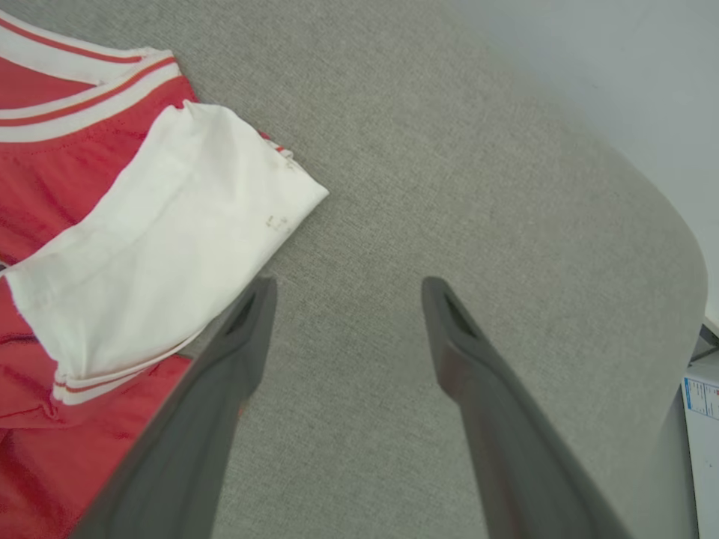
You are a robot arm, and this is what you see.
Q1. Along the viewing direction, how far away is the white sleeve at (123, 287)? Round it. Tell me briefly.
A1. The white sleeve at (123, 287) lies at roughly 17 centimetres from the camera.

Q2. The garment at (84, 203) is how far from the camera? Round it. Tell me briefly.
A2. The depth of the garment at (84, 203) is 18 centimetres.

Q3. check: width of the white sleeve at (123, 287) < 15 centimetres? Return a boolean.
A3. true

